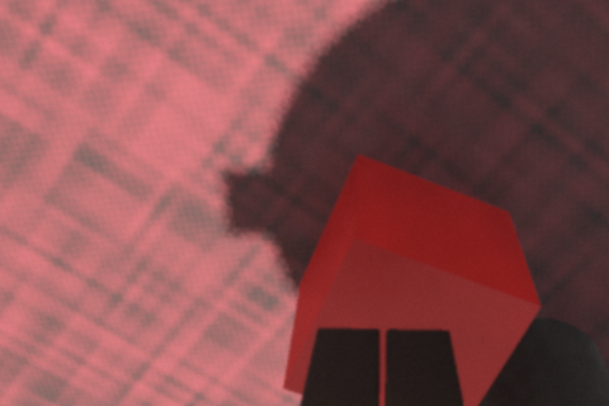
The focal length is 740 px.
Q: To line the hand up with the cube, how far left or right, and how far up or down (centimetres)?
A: right 0.5 cm, then up 0.4 cm
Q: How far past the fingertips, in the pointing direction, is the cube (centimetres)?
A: 1.9 cm
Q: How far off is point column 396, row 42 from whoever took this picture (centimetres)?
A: 13.9 cm
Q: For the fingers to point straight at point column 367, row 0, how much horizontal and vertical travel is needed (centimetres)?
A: left 0.4 cm, then up 4.1 cm
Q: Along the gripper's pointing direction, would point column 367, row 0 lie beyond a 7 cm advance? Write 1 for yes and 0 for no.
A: 0
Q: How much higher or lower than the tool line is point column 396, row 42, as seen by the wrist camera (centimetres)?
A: up 3.3 cm
